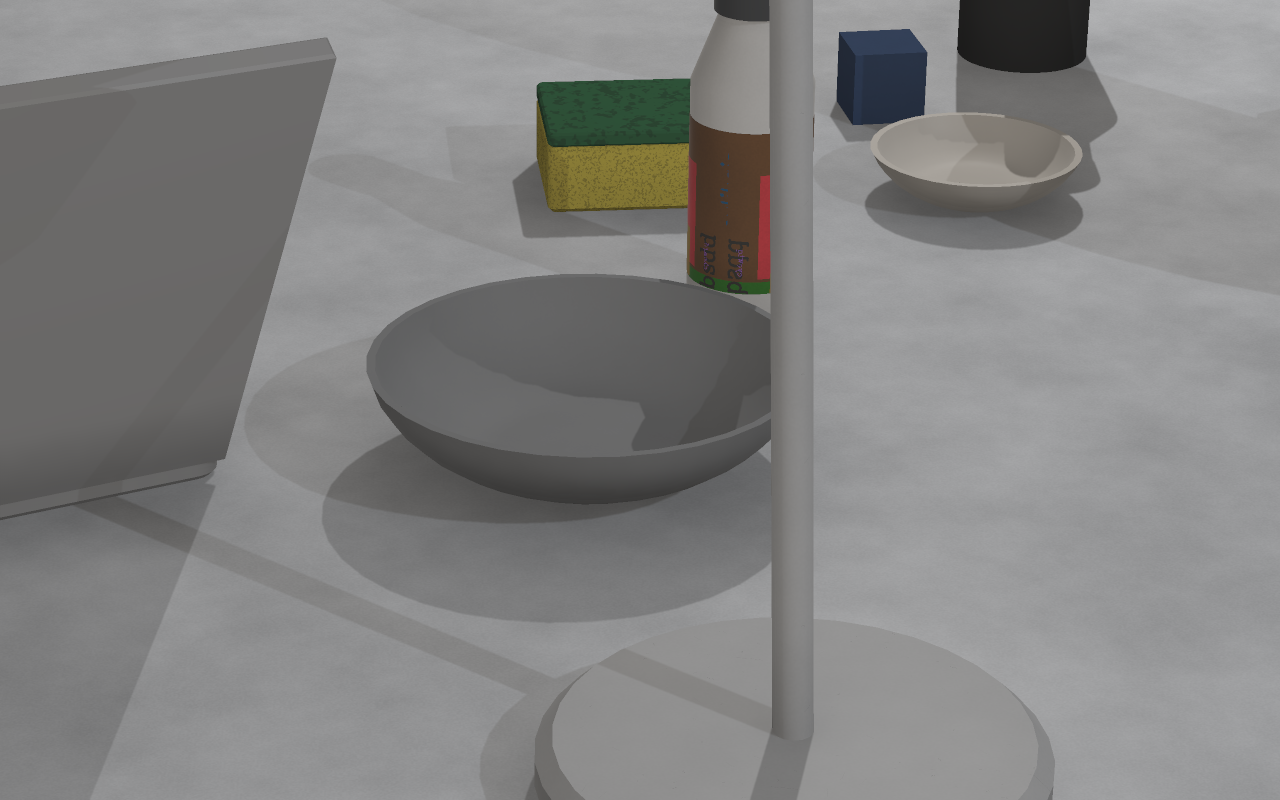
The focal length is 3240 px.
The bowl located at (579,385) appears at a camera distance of 115.5 centimeters.
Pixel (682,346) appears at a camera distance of 115.7 centimeters.
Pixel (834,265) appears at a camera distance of 127.4 centimeters.
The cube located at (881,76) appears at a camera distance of 141.2 centimeters.
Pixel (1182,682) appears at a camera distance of 98.0 centimeters.
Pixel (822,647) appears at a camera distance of 96.1 centimeters.
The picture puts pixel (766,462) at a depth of 111.4 centimeters.
